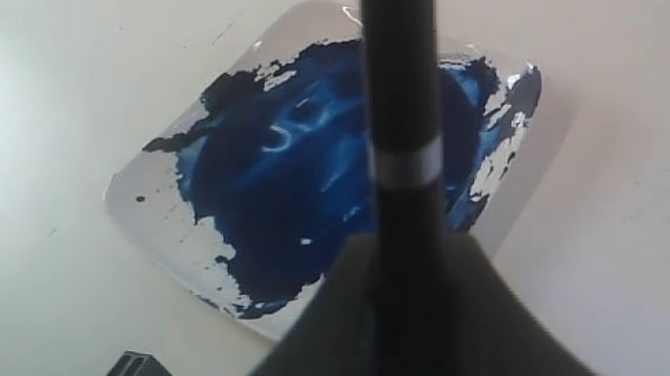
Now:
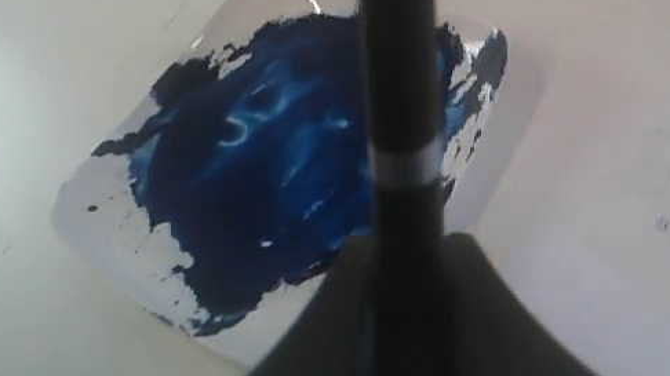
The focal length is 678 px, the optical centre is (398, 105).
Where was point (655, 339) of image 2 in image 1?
[669, 350]
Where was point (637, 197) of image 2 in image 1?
[657, 224]
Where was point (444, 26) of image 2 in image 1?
[481, 59]
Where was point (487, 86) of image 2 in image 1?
[520, 114]
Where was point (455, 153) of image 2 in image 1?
[488, 172]
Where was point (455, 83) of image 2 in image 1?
[489, 110]
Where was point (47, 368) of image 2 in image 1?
[95, 339]
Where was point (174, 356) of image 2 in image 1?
[218, 335]
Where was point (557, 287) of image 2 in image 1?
[580, 298]
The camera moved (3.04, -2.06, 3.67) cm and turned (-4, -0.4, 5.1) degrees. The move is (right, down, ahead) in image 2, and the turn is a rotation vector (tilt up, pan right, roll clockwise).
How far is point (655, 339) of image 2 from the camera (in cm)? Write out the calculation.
Same point in image 1: (669, 350)
Lens distortion: small
Corrected for the turn = (669, 350) rotated by (4, 0.4, -5.1) degrees = (687, 274)
Shift in y = 274 - 339 = -65 px
Pixels from centre = 274 - 105 = 169 px
Depth = (focal length * move down - pixels from centre * move ahead) / shift = (678 * (-2.06) - 169 * 3.67) / (-65) = (-1396.68 - 620.23) / (-65) = -2016.91 / (-65) = 31.0 cm
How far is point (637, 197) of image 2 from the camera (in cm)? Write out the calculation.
Same point in image 1: (657, 224)
Lens distortion: small
Corrected for the turn = (657, 224) rotated by (4, 0.4, -5.1) degrees = (668, 153)
Shift in y = 153 - 197 = -44 px
Pixels from centre = 153 - 105 = 48 px
Depth = (focal length * move down - pixels from centre * move ahead) / shift = (678 * (-2.06) - 48 * 3.67) / (-44) = (-1396.68 - 176.16) / (-44) = -1572.84 / (-44) = 35.7 cm
